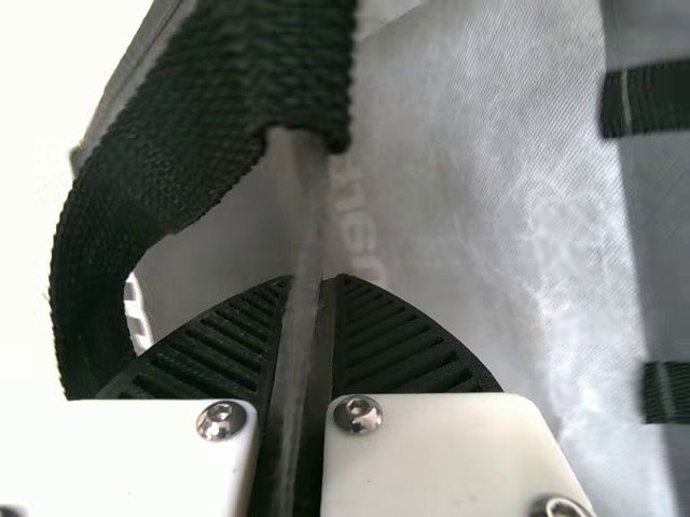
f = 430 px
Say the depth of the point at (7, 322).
34.5 cm

